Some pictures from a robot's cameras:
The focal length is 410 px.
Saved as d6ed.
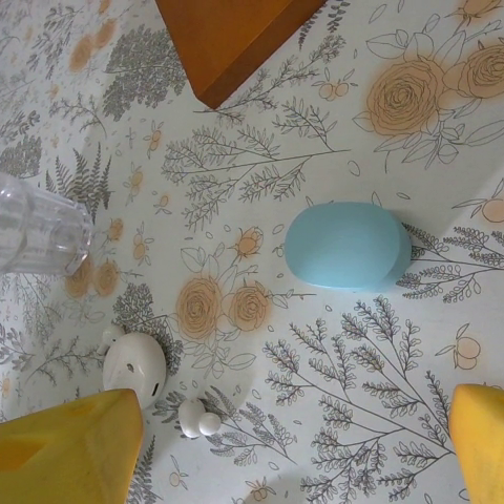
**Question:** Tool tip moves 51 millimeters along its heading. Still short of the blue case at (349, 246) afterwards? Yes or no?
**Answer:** Yes.

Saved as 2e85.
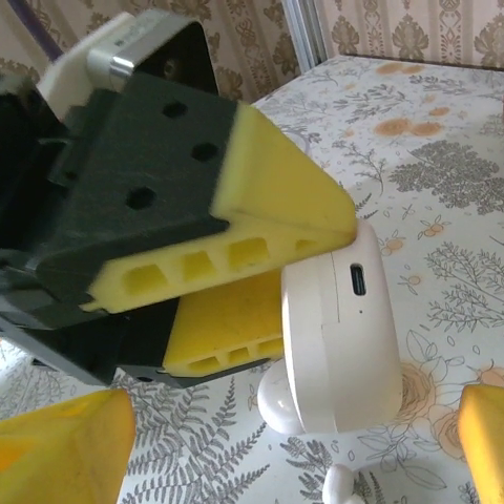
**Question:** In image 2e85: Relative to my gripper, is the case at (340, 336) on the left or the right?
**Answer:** right

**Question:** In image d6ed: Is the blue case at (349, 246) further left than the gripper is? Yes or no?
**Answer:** No.

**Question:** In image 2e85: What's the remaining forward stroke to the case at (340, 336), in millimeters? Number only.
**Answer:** 7

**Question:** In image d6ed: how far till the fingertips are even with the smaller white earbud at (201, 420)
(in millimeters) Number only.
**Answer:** 100

